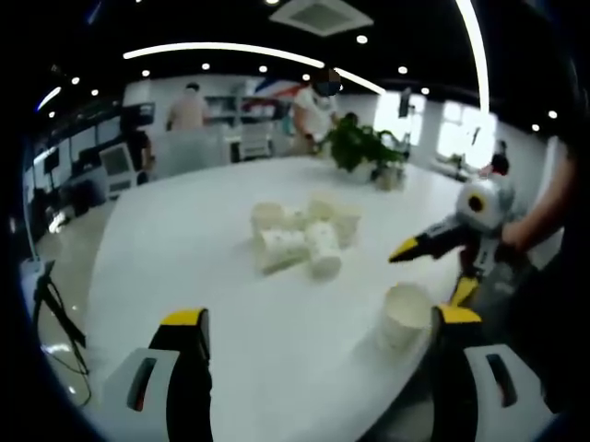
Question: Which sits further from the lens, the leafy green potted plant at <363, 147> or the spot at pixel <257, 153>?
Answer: spot at pixel <257, 153>

